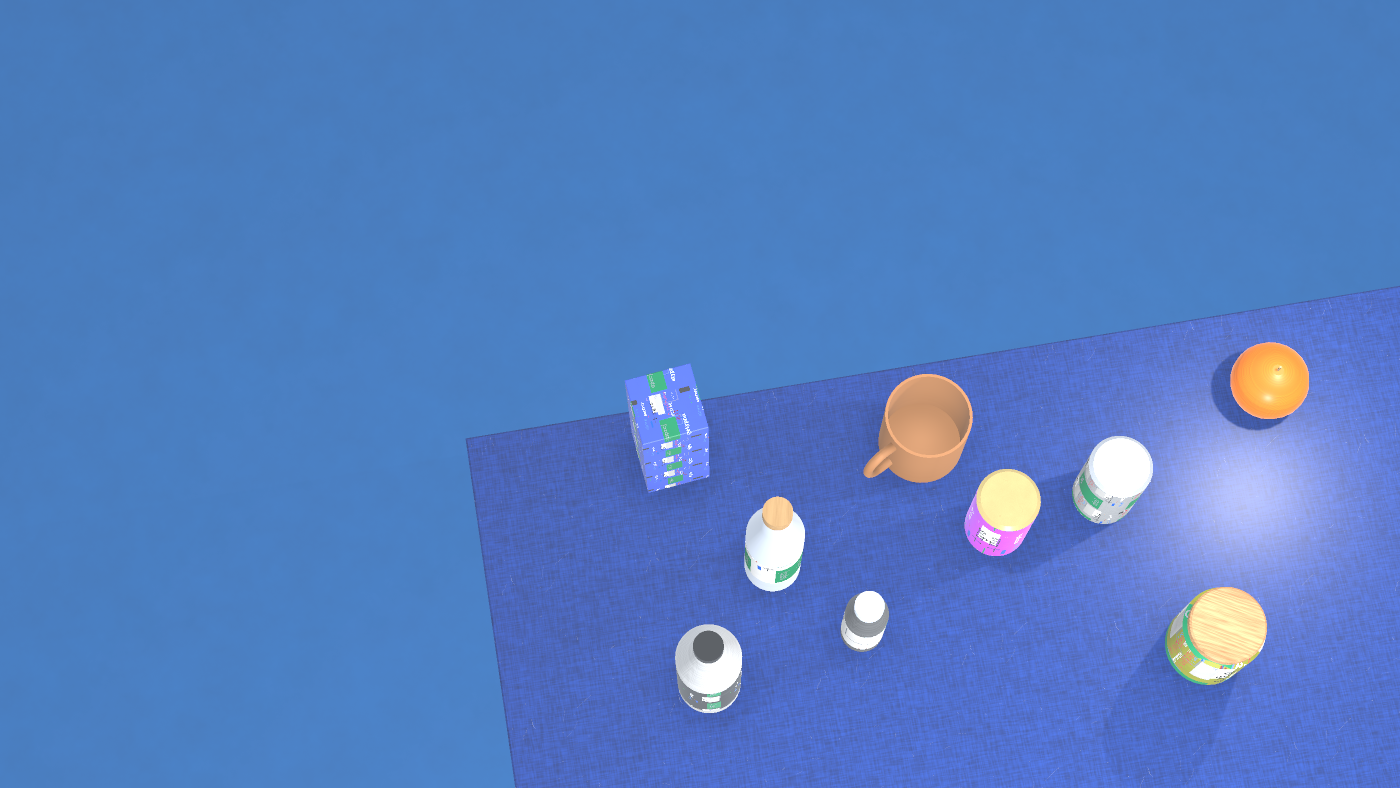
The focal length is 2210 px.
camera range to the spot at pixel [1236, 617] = 223 centimeters
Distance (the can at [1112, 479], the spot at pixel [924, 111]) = 135 centimeters
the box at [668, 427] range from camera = 221 centimeters
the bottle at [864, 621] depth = 223 centimeters
